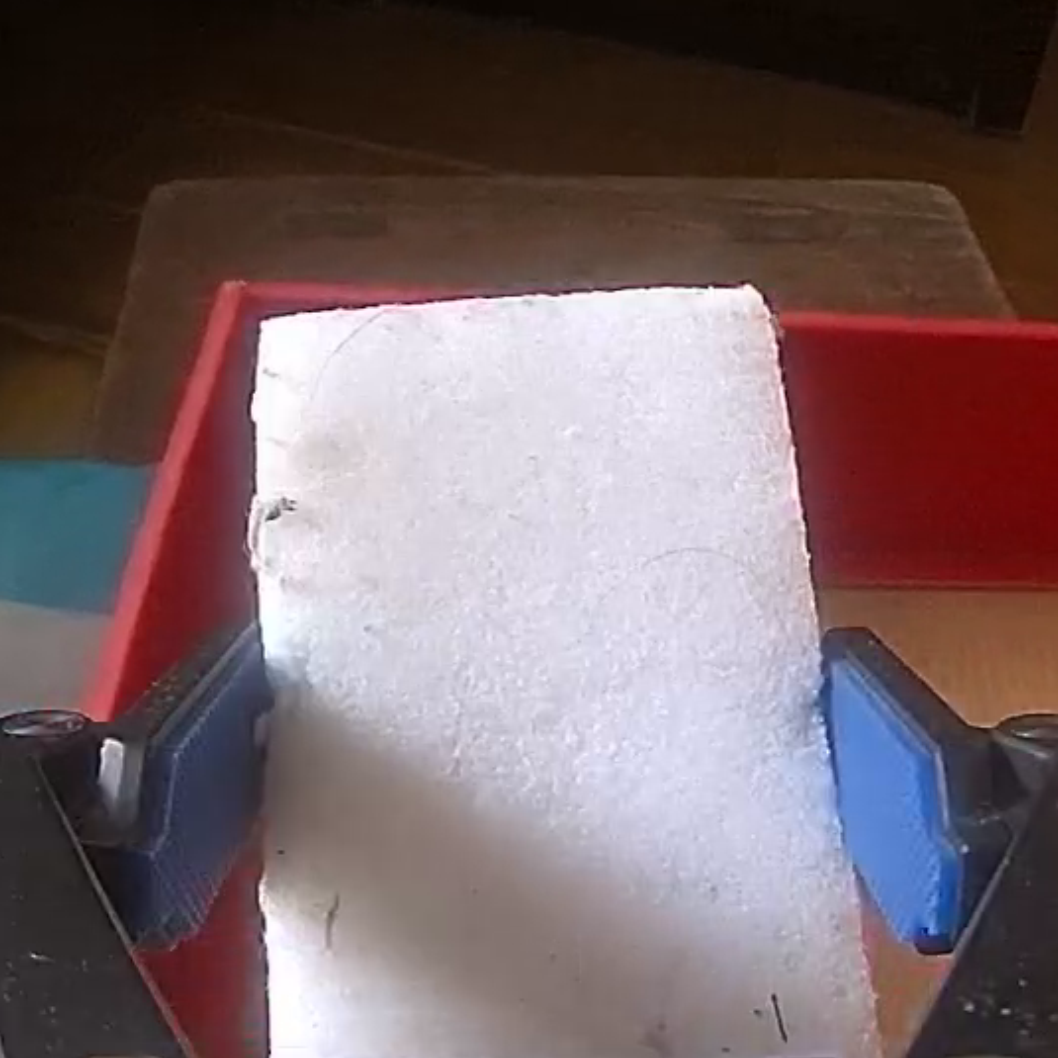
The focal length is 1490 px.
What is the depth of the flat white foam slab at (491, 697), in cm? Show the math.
Real size ≈ 4.9 cm
Edges: (274, 705), (820, 685)
Apparent size = sqrt((820 - 274)^2 + (705 - 685)^2) = 546 px
Distance = focal length * real size / apparent size = 1490 * 4.9 / 546 = 13.4 cm
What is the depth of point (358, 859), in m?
0.123
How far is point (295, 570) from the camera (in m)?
0.135
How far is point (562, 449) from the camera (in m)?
0.143
